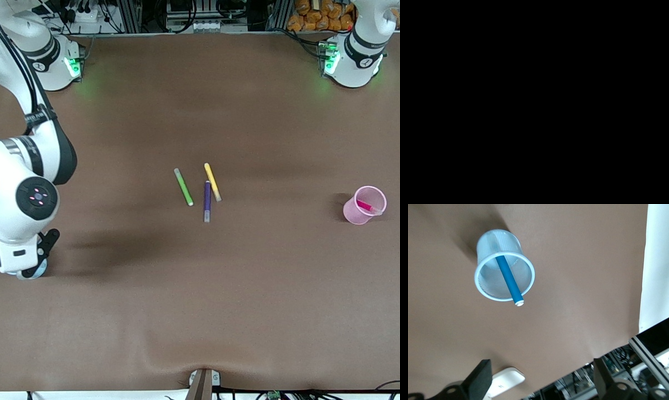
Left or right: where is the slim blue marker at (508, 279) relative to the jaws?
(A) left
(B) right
A
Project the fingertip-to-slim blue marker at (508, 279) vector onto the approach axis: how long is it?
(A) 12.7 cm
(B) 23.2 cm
A
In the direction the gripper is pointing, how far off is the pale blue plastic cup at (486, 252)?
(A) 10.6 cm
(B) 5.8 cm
A
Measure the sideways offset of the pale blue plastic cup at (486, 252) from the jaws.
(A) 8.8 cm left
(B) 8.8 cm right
A
